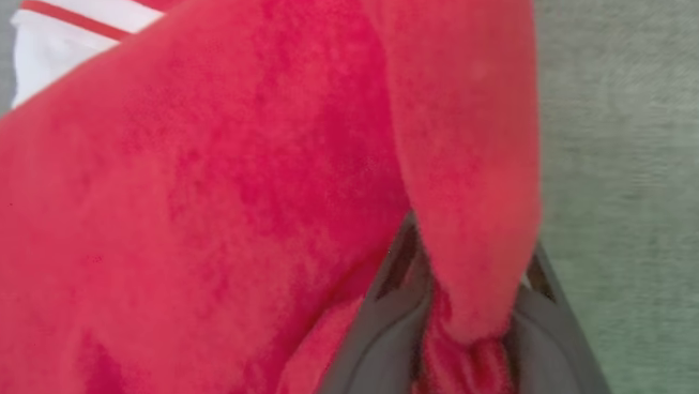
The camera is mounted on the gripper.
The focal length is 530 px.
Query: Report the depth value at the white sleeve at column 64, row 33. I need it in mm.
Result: 172 millimeters
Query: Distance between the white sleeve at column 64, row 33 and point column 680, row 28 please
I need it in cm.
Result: 17.8 centimeters
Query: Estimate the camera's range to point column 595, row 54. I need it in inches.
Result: 5.3 inches
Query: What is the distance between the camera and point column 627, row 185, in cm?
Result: 12.8 centimeters
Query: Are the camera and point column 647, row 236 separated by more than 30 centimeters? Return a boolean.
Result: False
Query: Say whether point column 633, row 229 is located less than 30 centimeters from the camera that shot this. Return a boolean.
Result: True
